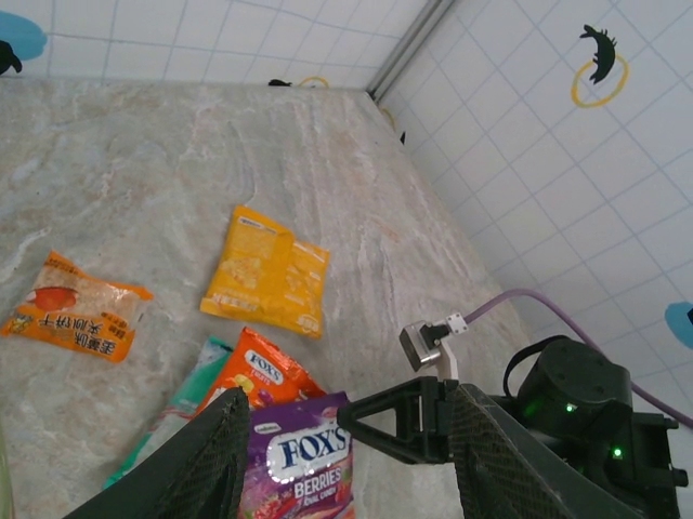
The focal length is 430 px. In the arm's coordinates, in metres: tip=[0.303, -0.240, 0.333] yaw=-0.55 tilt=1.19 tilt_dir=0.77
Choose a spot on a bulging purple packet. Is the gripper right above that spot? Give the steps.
Bulging purple packet: at (299, 470)
Spot straight below the gripper: below the image
Gap right in the image ≈ 0.107 m
Gap up in the image ≈ 0.034 m
Image right, in the arm's axes = (cos(yaw), sin(yaw)) = (cos(-0.55), sin(-0.55)) = (0.853, -0.523)
Image up, in the arm's axes = (-sin(yaw), cos(yaw)) = (0.523, 0.853)
Move = gap right × image right + gap up × image up = 0.107 × (0.853, -0.523) + 0.034 × (0.523, 0.853) = (0.109, -0.027) m
Goal = tip + move = (0.303, -0.240) + (0.109, -0.027) = (0.412, -0.267) m
Length of the move = √(0.109² + (-0.027)²) = 0.112 m
Lined up (within 0.02 m)? 0.112 ≥ 0.02, so no
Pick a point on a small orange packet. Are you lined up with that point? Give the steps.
Small orange packet: at (73, 310)
Spot straight below the gripper: below the image
Gap right in the image ≈ -0.086 m
Gap up in the image ≈ 0.146 m
Image right, in the arm's axes = (cos(yaw), sin(yaw)) = (cos(-0.55), sin(-0.55)) = (0.853, -0.523)
Image up, in the arm's axes = (-sin(yaw), cos(yaw)) = (0.523, 0.853)
Move = gap right × image right + gap up × image up = -0.086 × (0.853, -0.523) + 0.146 × (0.523, 0.853) = (0.003, 0.170) m
Goal = tip + move = (0.303, -0.240) + (0.003, 0.170) = (0.306, -0.070) m
Length of the move = √(0.003² + 0.170²) = 0.170 m
Lined up (within 0.02 m)? 0.170 ≥ 0.02, so no
